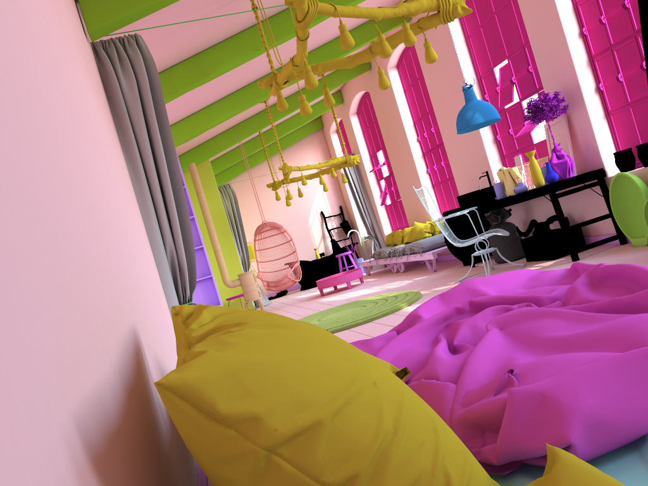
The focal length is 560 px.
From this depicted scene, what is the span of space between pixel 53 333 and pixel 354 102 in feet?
39.1

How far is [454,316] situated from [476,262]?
19.2 ft

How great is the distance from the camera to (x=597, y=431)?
1.22 meters

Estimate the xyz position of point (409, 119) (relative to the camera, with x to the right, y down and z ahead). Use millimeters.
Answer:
(1527, -2324, 10068)

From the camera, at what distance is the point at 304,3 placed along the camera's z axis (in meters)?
3.68

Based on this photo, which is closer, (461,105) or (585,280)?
(585,280)

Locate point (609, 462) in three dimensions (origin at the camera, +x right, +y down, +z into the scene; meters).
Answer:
(0.64, 0.48, 1.25)

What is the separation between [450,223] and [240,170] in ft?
24.0

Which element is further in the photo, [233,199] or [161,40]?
[233,199]

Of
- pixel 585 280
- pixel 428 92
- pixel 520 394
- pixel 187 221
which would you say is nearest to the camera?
pixel 520 394

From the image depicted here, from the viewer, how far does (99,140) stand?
2.44 meters

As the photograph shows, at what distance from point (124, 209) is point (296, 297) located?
912 cm

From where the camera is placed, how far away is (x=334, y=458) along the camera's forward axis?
92 cm

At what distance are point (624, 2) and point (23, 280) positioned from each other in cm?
596

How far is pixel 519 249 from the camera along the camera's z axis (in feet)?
23.1

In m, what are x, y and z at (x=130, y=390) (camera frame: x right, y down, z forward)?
(-0.46, 0.33, 1.32)

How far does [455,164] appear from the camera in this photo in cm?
866

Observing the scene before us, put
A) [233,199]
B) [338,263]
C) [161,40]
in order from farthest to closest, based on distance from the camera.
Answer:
[338,263]
[233,199]
[161,40]

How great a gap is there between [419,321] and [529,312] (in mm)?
612

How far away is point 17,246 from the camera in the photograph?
0.77 metres

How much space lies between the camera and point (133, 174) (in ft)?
13.0

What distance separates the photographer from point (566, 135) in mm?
6040
